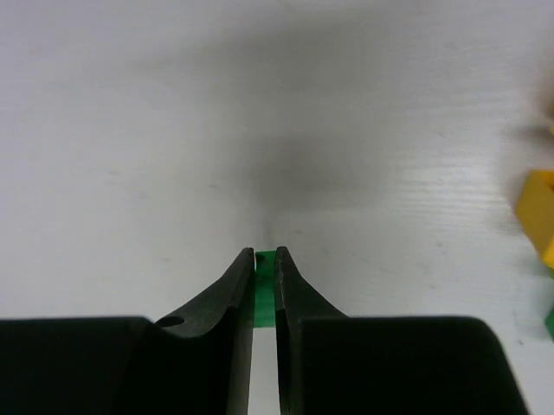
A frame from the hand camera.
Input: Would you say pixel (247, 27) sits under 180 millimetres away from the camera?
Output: yes
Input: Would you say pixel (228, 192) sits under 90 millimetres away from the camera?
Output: no
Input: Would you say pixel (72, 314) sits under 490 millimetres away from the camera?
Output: yes
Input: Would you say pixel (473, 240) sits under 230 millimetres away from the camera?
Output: yes
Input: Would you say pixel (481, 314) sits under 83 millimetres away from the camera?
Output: no
